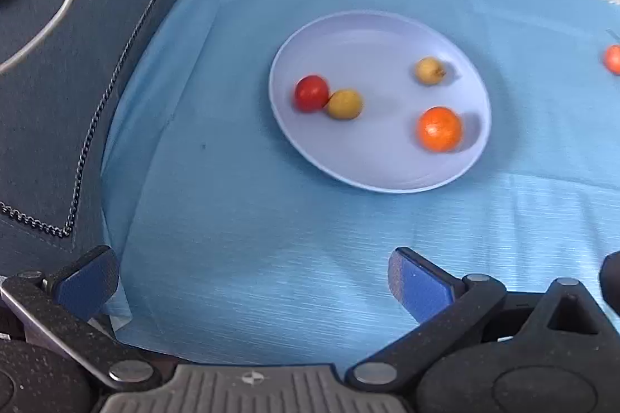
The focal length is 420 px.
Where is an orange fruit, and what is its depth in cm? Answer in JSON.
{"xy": [439, 128], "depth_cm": 30.6}
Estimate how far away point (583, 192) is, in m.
0.292
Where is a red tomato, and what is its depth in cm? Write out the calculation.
Pixel: (312, 90)
Edges: (311, 75), (311, 111)
Span in pixels = 111 - 75 = 36 px
Real span ≈ 3.0 cm
Depth = focal length × real span / span in pixels = 420 × 3.0 / 36 = 35.0 cm
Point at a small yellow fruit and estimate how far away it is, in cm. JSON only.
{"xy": [346, 103], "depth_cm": 33.0}
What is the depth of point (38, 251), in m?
0.233
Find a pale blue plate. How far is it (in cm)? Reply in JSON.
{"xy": [368, 53], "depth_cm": 37.4}
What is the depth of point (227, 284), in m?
0.284
